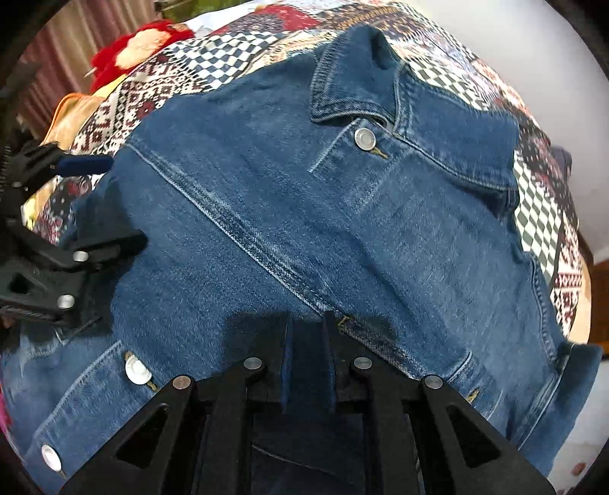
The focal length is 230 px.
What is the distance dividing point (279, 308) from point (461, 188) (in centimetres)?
15.3

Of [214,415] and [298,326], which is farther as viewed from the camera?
[298,326]

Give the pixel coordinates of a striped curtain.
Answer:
(50, 72)

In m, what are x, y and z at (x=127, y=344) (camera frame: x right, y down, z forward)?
(-0.096, 0.047, 0.092)

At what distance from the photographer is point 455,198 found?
14.1cm

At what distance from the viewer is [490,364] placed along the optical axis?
11.4 cm

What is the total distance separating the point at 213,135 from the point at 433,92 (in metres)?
0.188

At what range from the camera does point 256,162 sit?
150 millimetres

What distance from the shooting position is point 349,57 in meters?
0.130

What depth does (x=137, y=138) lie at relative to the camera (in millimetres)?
179

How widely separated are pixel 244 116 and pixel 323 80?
0.071m

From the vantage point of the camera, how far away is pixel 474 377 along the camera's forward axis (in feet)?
0.353

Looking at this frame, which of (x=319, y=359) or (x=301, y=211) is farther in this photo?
(x=301, y=211)

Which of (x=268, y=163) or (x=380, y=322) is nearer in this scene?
(x=380, y=322)

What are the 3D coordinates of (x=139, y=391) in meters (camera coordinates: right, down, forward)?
(-0.085, 0.068, 0.081)

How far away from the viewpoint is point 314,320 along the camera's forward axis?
12.1 cm

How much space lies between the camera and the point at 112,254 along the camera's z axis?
3.95 inches

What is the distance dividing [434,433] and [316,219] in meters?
0.121
